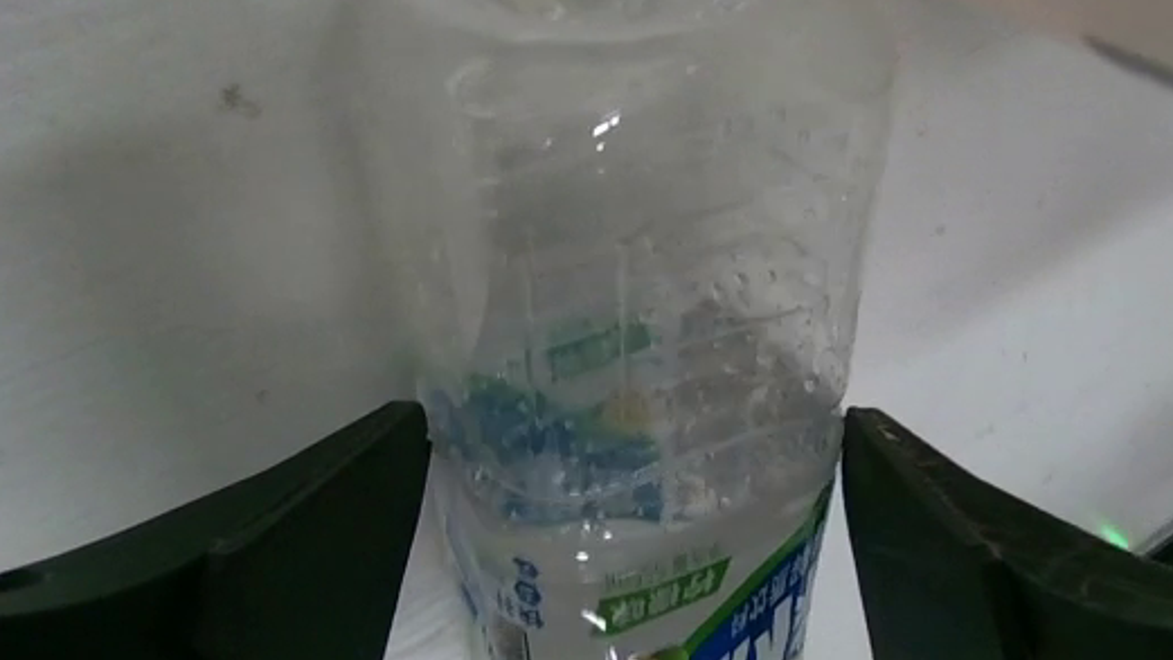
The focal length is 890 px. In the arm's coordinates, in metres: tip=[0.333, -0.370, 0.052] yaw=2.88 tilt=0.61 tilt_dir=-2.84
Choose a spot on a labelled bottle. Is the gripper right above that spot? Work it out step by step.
Labelled bottle: pixel (636, 456)
Going straight down, the gripper lands at: (628, 425)
Gap right in the picture: about -0.008 m
Gap up in the picture: about 0.009 m (as if seen from straight overhead; perspective puts the point's pixel below the landing spot)
Picture right, in the arm's axes = (cos(yaw), sin(yaw)) = (cos(2.88), sin(2.88)) = (-0.966, 0.259)
Picture up, in the arm's axes = (-sin(yaw), cos(yaw)) = (-0.259, -0.966)
Move = gap right * picture right + gap up * picture up = -0.008 * (-0.966, 0.259) + 0.009 * (-0.259, -0.966) = (0.005, -0.011) m
Target = tip + move = (0.333, -0.370) + (0.005, -0.011) = (0.338, -0.381) m
Length of the move = sqrt(0.005^2 + (-0.011)^2) = 0.012 m
Lined up (within 0.02 m)? 0.012 < 0.02, so yes
